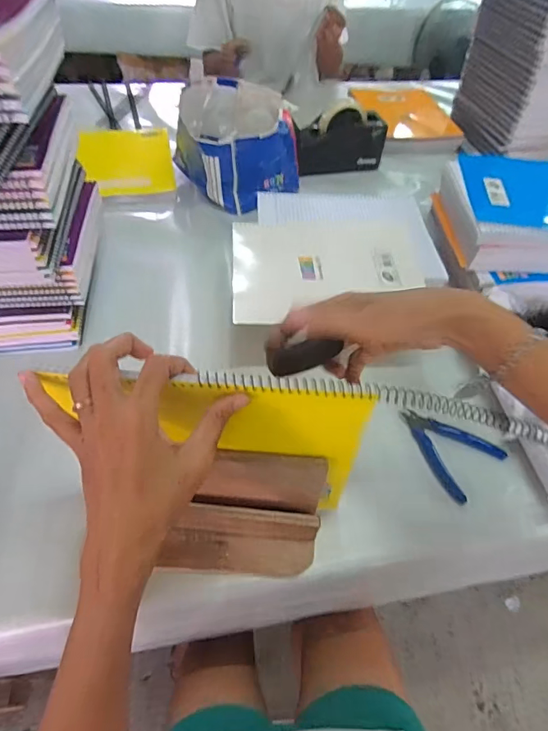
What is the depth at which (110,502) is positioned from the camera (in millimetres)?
277

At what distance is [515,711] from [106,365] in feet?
4.030

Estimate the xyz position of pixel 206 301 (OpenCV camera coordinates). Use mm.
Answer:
(-97, -92, 637)

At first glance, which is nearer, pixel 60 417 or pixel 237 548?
pixel 60 417

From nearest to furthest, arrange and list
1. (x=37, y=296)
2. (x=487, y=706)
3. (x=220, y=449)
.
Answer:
(x=220, y=449) → (x=37, y=296) → (x=487, y=706)

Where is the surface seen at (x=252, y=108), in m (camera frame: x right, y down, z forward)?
(-0.040, -0.489, 0.841)

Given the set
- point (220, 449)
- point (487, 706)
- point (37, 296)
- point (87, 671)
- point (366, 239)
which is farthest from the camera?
point (487, 706)

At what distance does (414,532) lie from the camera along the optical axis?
0.467 m

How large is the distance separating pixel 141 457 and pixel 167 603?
246 millimetres

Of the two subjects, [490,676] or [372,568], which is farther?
[490,676]

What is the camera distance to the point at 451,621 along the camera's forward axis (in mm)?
1089

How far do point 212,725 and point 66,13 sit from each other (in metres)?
1.914

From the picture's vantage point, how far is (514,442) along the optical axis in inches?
20.14

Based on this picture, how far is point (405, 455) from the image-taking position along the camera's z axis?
511 millimetres

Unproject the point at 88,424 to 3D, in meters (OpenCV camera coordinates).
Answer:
(-0.122, 0.039, 0.292)

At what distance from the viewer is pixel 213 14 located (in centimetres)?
106.2

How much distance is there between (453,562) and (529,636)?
870 millimetres

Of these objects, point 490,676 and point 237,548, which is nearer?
point 237,548

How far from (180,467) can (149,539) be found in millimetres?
47

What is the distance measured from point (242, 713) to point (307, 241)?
0.607 m

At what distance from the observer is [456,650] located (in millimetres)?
1061

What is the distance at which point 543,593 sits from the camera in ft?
3.674

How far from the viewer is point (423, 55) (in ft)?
5.308
